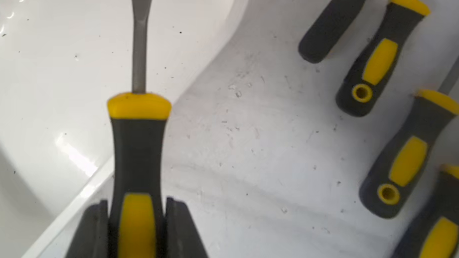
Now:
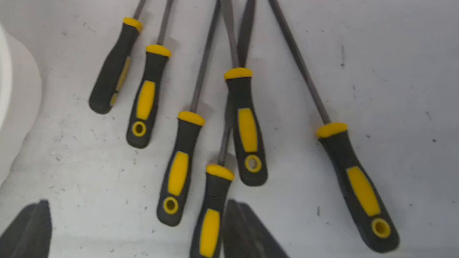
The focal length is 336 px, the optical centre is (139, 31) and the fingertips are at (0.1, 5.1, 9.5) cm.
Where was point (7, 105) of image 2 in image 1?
[230, 17]
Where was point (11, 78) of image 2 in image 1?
out of view
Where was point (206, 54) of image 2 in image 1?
out of view
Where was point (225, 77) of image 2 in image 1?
out of view
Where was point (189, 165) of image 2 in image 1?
[425, 156]
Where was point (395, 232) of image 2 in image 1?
out of view
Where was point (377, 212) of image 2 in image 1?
out of view
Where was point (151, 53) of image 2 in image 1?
[399, 6]
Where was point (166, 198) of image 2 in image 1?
[384, 184]
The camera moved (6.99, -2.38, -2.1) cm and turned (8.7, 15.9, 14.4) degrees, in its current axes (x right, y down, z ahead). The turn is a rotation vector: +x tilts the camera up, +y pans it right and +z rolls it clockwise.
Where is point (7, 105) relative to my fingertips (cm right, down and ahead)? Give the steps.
Match in image 1: (230, 17)
Lens distortion: small
Without the rotation = (230, 17) rotated by (-8.7, -15.9, -14.4) degrees = (136, 58)
Shift in x = 136 - 7 = 129 px
Pixels from centre = 136 - 139 = -3 px
Depth = (focal length * move right - pixels from centre * move ahead) / shift = (336 * 6.99 - (-3) * (-2.1)) / 129 = (2348.64 - 6.3) / 129 = 2342.34 / 129 = 18.2 cm
Right of the camera ~ -7.1 cm
Down from the camera ~ 3.7 cm
From the fingertips = (right, down, depth) - fingertips = (-7.1, 3.7, 18.2) - (0.1, 5.1, 9.5) = (-7.2, -1.4, 8.7) cm
Would closing now pinch that exact spot? no
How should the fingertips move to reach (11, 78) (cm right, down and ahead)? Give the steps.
Match in image 1: out of view, so can't triangulate
Estimated depth ~ 17.5 cm
Right of the camera ~ -6.7 cm
Down from the camera ~ 2.3 cm
From the fingertips = (right, down, depth) - fingertips = (-6.7, 2.3, 17.5) - (0.1, 5.1, 9.5) = (-6.8, -2.8, 8.0) cm
Would closing now pinch that exact spot? no
